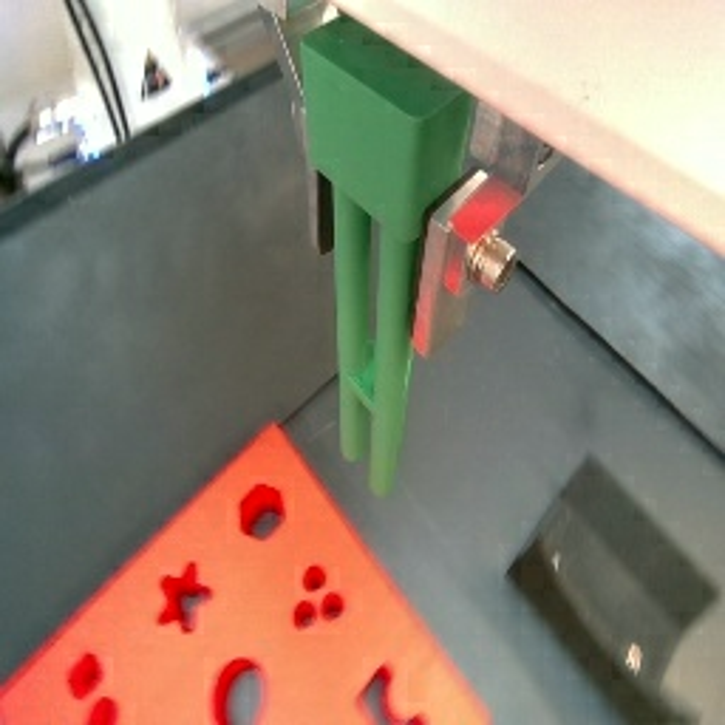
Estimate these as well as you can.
[request] Camera distance of pixel column 448, row 199? I need it in centimeters.
[reply] 11.3cm
[request] Camera distance of pixel column 208, row 349? I need it in centimeters.
[reply] 38.2cm
[request] Camera distance of pixel column 89, row 446? I need it in centimeters.
[reply] 34.2cm
